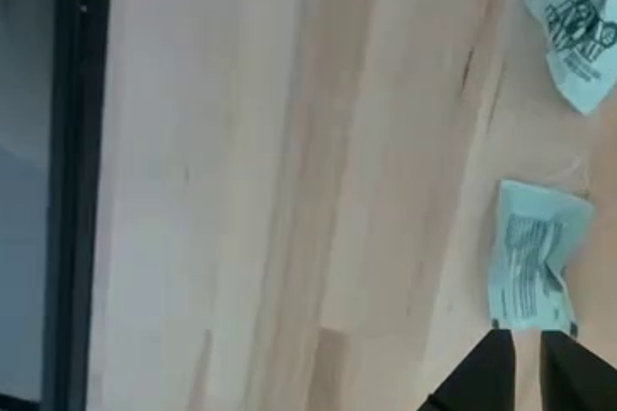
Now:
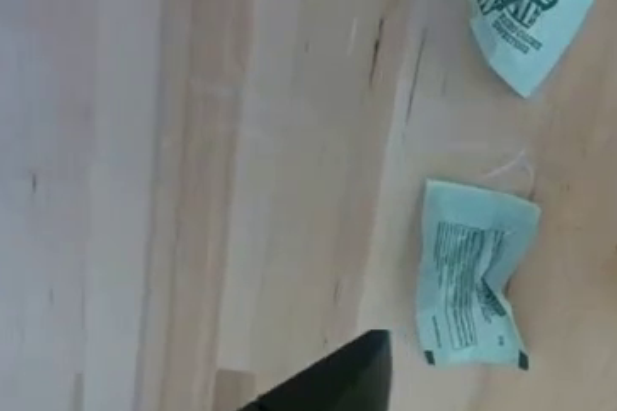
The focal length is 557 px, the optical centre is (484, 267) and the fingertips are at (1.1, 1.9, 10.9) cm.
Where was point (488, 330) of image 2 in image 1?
[546, 303]
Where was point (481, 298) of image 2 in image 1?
[542, 277]
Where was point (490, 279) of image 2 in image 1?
[550, 262]
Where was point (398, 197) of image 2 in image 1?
[477, 193]
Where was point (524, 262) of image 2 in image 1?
[579, 249]
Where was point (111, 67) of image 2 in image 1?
[251, 84]
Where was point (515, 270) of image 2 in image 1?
[571, 255]
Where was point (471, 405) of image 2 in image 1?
[528, 365]
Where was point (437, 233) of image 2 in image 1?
[508, 223]
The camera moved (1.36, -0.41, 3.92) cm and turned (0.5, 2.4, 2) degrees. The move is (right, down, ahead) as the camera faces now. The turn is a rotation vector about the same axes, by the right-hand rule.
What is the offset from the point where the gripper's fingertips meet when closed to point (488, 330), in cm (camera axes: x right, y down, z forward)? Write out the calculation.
In image 1: (546, 303)
Lens distortion: small
With the camera's turn undone = (546, 303) rotated by (-0.5, -2.4, -2) degrees = (524, 306)
Parallax in x = 524 − 488 = 36 px
Pixels from centre = 524 − 484 = 40 px
Depth = (focal length × move right − pixels from centre × move ahead) / parallax = (557 × 1.36 − 40 × 3.92) / 36 = (757.52 − 156.8) / 36 = 600.72 / 36 = 16.7 cm
Right of the camera = (x − centre x) × depth / focal length = (488 − 484) × 16.7 / 557 = 0.1 cm
Down from the camera = (y − centre y) × depth / focal length = (330 − 267) × 16.7 / 557 = 1.9 cm
Offset = (right, down, depth) − fingertips = (0.1, 1.9, 16.7) − (1.1, 1.9, 10.9) = (-1.0, 0.0, 5.8) cm
Between the fingers? no
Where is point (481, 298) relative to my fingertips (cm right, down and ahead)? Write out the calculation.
In image 1: (542, 277)
Lens distortion: small
With the camera's turn undone = (542, 277) rotated by (-0.5, -2.4, -2) degrees = (519, 280)
Parallax in x = 519 − 481 = 38 px
Pixels from centre = 519 − 484 = 35 px
Depth = (focal length × move right − pixels from centre × move ahead) / parallax = (557 × 1.36 − 35 × 3.92) / 38 = (757.52 − 137.2) / 38 = 620.32 / 38 = 16.3 cm
Right of the camera = (x − centre x) × depth / focal length = (481 − 484) × 16.3 / 557 = -0.1 cm
Down from the camera = (y − centre y) × depth / focal length = (298 − 267) × 16.3 / 557 = 0.9 cm
Offset = (right, down, depth) − fingertips = (-0.1, 0.9, 16.3) − (1.1, 1.9, 10.9) = (-1.2, -1.0, 5.4) cm
Between the fingers? no
